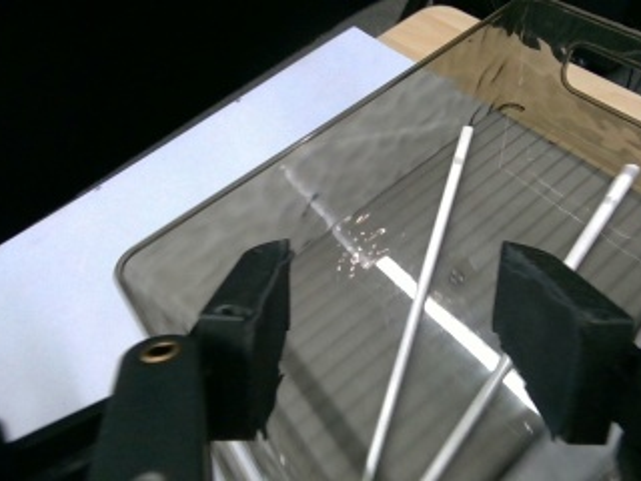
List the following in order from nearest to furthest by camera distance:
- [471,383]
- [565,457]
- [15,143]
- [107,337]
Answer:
[565,457] < [471,383] < [107,337] < [15,143]

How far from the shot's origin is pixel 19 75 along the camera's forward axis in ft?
1.044

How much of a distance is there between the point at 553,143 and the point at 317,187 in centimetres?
15.6

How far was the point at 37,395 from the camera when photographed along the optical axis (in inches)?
9.95

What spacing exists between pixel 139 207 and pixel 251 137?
94 millimetres

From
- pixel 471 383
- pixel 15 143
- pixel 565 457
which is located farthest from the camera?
pixel 15 143

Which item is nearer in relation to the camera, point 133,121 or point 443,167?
point 443,167

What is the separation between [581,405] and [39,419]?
0.271m

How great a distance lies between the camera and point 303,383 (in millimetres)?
221

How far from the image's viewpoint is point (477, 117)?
28.8cm

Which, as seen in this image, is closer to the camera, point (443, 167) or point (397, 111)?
point (397, 111)

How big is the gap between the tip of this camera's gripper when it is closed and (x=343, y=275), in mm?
138

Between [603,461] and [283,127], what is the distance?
0.909 ft

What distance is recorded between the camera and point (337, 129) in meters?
0.218

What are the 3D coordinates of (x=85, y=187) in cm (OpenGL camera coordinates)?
(-19.0, 4.3, -36.5)

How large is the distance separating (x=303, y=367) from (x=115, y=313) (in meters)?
0.125

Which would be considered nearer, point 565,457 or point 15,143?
point 565,457

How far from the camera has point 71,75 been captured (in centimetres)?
33.4

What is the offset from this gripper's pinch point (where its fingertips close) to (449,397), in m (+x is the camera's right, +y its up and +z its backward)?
(0.044, -0.067, -0.087)

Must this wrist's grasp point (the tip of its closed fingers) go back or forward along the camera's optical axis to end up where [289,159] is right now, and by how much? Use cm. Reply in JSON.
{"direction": "forward", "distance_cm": 10.0}

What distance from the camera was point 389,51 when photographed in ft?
1.147

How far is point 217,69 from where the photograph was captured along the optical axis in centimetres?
38.0

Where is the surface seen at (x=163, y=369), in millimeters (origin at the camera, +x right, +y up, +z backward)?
(-22, -18, -63)

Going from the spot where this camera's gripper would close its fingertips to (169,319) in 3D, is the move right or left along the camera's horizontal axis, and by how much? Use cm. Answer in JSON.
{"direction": "left", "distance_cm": 8.8}

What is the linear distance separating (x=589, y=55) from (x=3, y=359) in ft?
1.246

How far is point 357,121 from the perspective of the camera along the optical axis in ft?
0.730

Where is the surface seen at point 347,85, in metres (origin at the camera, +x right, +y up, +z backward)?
(0.022, 0.121, -0.338)
